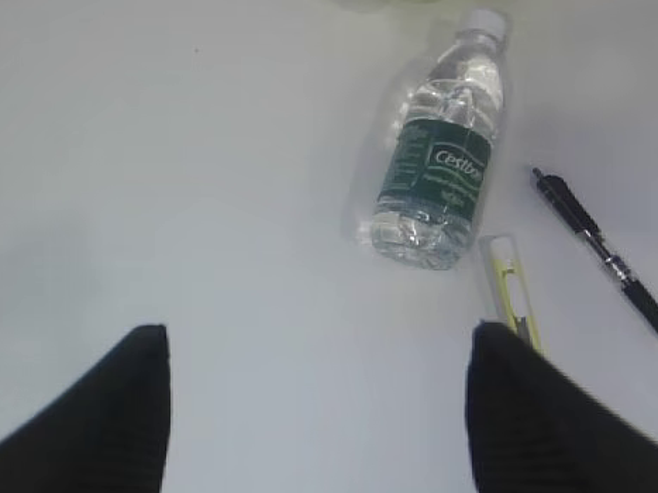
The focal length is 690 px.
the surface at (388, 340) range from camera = 458 mm.
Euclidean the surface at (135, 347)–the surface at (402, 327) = 363 mm.
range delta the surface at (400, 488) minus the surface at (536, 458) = 346 mm.
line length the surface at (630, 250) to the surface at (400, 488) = 212 mm.
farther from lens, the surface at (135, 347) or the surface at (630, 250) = The surface at (630, 250).
